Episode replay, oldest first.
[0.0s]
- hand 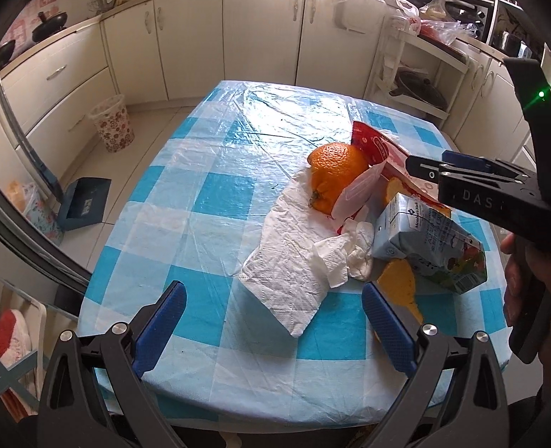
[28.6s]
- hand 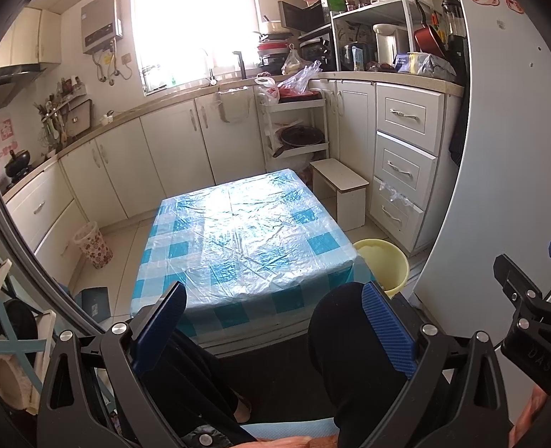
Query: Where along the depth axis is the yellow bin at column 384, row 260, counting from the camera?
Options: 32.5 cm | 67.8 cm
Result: 67.8 cm
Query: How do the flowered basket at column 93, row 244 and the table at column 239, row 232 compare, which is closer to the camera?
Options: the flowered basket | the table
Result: the table
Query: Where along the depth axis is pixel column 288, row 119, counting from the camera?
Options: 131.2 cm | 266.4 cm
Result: 131.2 cm
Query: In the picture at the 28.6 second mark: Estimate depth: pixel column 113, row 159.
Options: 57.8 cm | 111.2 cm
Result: 111.2 cm
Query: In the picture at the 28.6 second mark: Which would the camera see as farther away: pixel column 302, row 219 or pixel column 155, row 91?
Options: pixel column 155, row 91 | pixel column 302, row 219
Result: pixel column 155, row 91
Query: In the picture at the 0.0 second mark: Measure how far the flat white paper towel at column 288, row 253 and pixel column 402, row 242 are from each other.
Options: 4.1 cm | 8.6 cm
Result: 8.6 cm
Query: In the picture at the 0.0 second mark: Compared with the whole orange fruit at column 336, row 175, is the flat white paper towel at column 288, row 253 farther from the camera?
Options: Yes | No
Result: No
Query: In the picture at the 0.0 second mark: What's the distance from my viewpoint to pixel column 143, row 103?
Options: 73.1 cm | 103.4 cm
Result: 103.4 cm
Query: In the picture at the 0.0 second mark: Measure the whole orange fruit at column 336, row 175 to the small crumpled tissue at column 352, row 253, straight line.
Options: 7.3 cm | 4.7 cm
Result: 7.3 cm
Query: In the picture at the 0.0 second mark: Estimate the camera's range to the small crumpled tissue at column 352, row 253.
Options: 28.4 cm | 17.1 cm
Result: 17.1 cm
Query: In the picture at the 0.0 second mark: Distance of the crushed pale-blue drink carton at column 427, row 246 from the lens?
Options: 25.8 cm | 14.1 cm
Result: 14.1 cm
